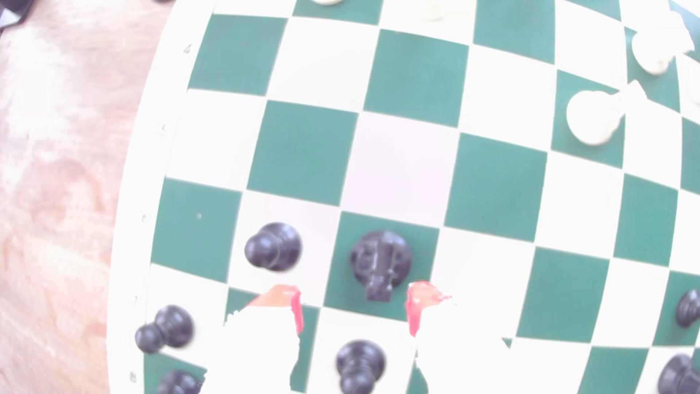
The camera sees the spot at pixel (263, 135) at a depth of 16.4 centimetres.
As the crow flies, the spot at pixel (263, 135) to the spot at pixel (484, 41) is 9.4 centimetres.
In camera coordinates, the spot at pixel (97, 222) has a depth of 16.6 centimetres.
The spot at pixel (97, 222) and the spot at pixel (681, 312) sit about 26.9 centimetres from each other.
As the crow flies, the spot at pixel (186, 122) to the spot at pixel (511, 274) is 14.0 centimetres.
Relative to the camera, the spot at pixel (511, 274) sits at a depth of 15.9 centimetres.
